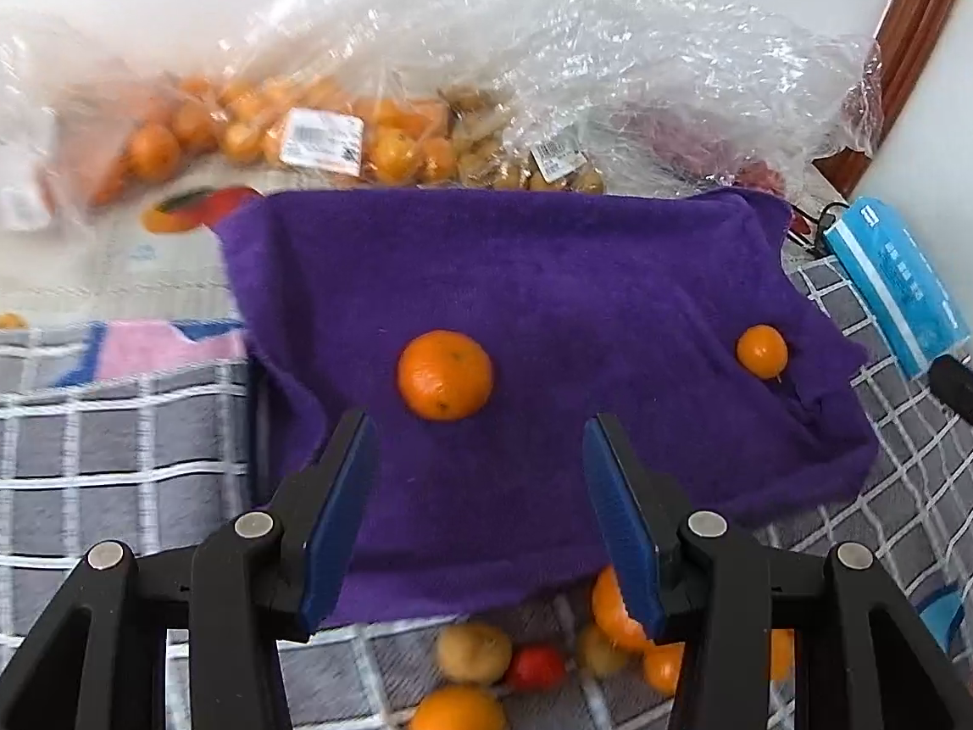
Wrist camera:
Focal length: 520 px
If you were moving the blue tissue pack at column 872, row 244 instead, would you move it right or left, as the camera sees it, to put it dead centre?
left
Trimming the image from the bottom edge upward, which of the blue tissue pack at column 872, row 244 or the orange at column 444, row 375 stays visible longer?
the blue tissue pack
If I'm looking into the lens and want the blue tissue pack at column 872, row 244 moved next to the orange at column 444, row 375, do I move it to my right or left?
right
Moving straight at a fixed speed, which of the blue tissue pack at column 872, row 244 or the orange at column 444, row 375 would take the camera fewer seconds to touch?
the orange
